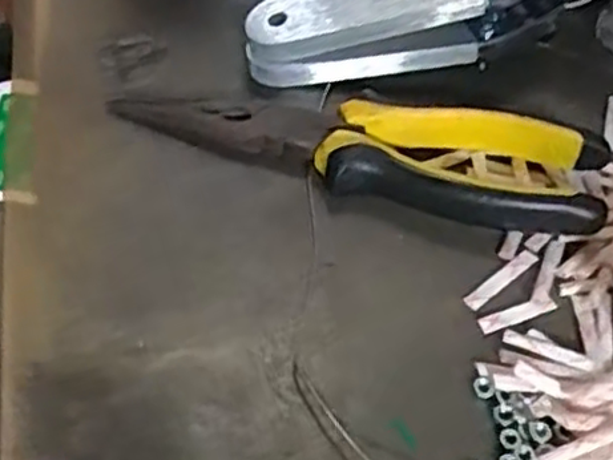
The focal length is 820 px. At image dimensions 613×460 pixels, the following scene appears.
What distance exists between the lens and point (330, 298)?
29.1 cm

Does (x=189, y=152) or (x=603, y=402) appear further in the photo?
(x=189, y=152)

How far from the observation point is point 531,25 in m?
0.36

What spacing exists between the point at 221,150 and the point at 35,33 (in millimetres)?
116

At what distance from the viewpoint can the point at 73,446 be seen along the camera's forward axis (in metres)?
0.26

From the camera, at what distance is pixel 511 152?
1.081ft

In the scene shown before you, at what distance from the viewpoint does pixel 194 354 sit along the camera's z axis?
27.4 cm

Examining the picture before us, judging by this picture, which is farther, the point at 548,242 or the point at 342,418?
the point at 548,242

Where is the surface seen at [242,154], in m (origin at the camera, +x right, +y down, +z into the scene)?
(-0.025, -0.029, 0.320)

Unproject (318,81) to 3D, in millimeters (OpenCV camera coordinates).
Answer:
(5, -63, 349)

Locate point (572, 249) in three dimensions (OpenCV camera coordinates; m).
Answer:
(0.099, 0.007, 0.308)

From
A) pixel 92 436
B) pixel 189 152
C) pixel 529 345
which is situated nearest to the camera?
pixel 92 436

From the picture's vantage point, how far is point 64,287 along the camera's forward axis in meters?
0.28

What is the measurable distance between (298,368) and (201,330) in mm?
36

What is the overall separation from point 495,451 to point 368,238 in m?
0.09

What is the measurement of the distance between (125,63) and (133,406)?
16.2cm

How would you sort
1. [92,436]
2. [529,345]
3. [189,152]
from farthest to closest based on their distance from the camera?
[189,152] > [529,345] > [92,436]

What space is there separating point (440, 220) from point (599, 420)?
0.09 metres

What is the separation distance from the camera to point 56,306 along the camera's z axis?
10.92 inches

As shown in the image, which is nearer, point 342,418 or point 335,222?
point 342,418

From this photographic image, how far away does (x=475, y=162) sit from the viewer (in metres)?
0.33

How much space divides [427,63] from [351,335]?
13.2cm

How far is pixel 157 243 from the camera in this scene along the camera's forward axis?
297mm
